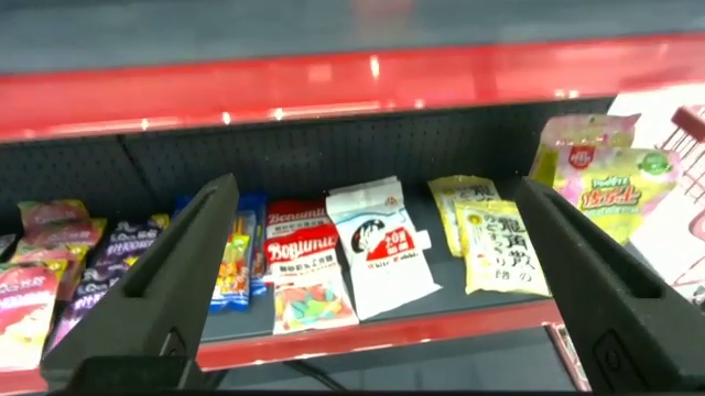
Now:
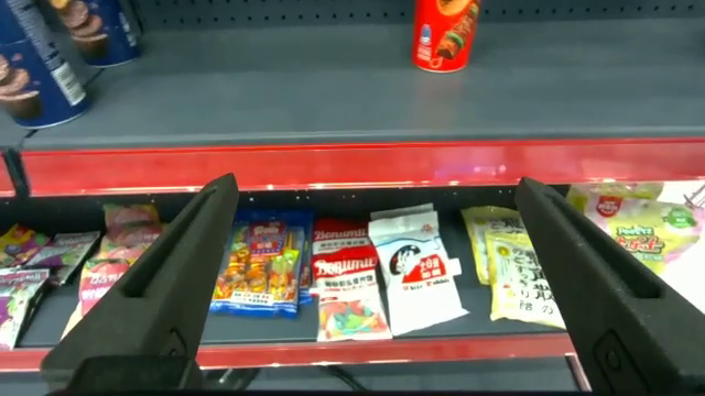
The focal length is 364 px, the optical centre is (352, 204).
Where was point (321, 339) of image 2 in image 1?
[277, 331]
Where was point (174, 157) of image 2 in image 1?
[26, 88]
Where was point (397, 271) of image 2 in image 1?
[359, 248]
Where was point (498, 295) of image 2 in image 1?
[472, 266]
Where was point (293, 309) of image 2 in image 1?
[244, 301]
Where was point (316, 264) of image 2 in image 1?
[269, 248]
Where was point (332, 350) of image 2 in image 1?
[292, 342]
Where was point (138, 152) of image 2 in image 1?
out of view
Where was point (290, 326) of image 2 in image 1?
[241, 319]
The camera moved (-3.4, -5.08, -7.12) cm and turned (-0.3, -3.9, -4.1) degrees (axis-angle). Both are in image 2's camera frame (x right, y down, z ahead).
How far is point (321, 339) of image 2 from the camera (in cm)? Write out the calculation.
Same point in image 1: (277, 331)
Lens distortion: small
With the camera's turn undone = (277, 331) rotated by (0.3, 3.9, 4.1) degrees = (294, 323)
Parallax in x = 294 - 321 = -27 px
Pixels from centre = 294 - 352 = -58 px
Depth = (focal length · move right - pixels from centre · move ahead) / parallax = (364 · (-3.4) - (-58) · (-7.12)) / (-27) = (-1237.6 - 412.96) / (-27) = -1650.56 / (-27) = 61.1 cm
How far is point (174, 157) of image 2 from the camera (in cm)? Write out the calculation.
Same point in image 1: (26, 88)
Lens distortion: small
With the camera's turn undone = (26, 88) rotated by (0.3, 3.9, 4.1) degrees = (76, 71)
Parallax in x = 76 - 174 = -98 px
Pixels from centre = 76 - 352 = -276 px
Depth = (focal length · move right - pixels from centre · move ahead) / parallax = (364 · (-3.4) - (-276) · (-7.12)) / (-98) = (-1237.6 - 1965.12) / (-98) = -3202.72 / (-98) = 32.7 cm
